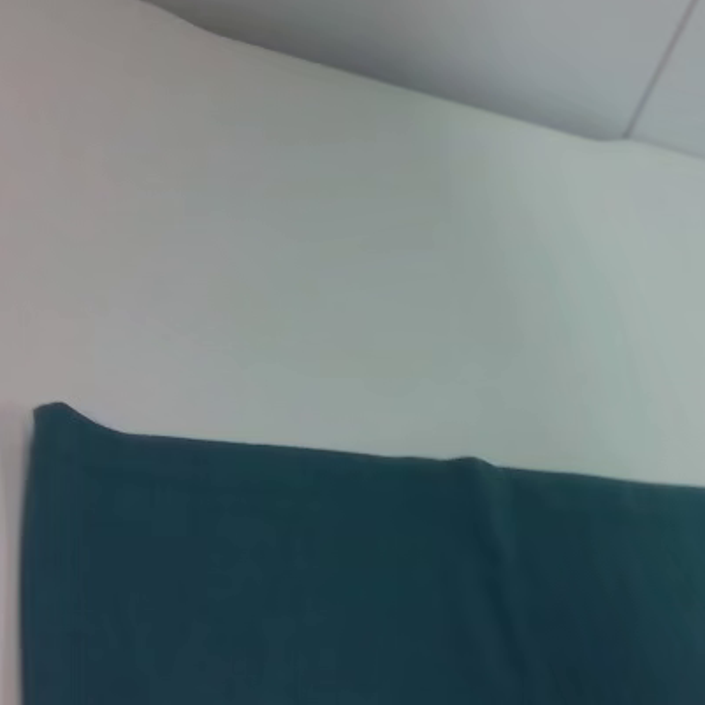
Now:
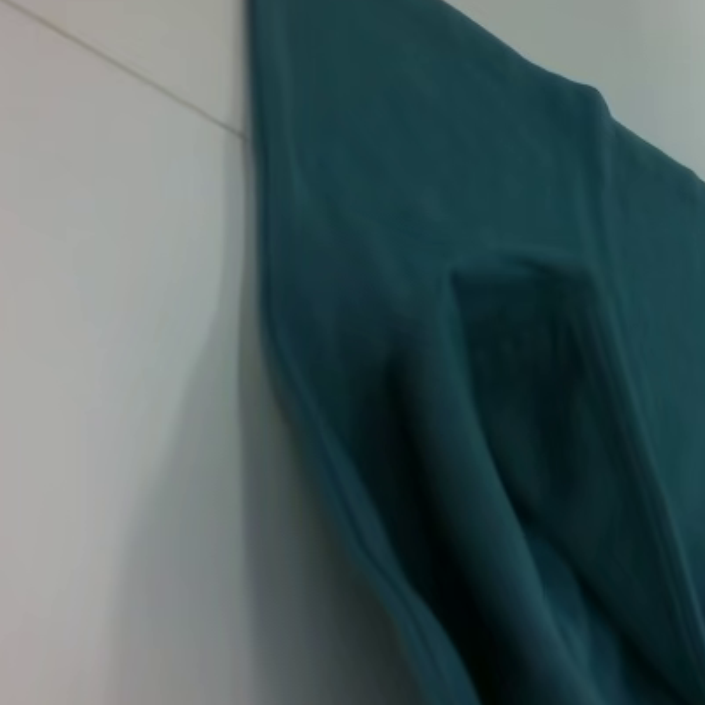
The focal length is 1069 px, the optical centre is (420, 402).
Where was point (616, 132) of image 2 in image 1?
[507, 481]
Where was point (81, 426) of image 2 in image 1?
out of view
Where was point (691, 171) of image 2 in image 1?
[616, 474]
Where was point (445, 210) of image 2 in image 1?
out of view
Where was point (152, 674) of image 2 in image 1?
out of view
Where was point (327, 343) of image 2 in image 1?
out of view
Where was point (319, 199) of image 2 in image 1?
out of view
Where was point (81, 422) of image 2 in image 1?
out of view
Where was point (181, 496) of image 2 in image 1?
out of view
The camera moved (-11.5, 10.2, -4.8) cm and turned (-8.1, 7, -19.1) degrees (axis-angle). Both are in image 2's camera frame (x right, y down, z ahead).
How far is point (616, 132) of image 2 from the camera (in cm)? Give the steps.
Match in image 1: (507, 481)
Lens distortion: small
With the camera's turn undone = (507, 481) rotated by (8.1, -7, 19.1) degrees = (373, 335)
Disparity in x = 373 - 616 = -243 px
Pixels from centre = 373 - 420 = -47 px
Depth = (focal length · move right - pixels from centre · move ahead) / disparity = (1069 · (-11.5) - (-47) · (-4.8)) / (-243) = (-12293.5 - 225.6) / (-243) = -12519.1 / (-243) = 51.5 cm
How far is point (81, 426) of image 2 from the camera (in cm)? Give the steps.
Match in image 1: out of view, so can't triangulate
Estimated depth ≈ 24.3 cm
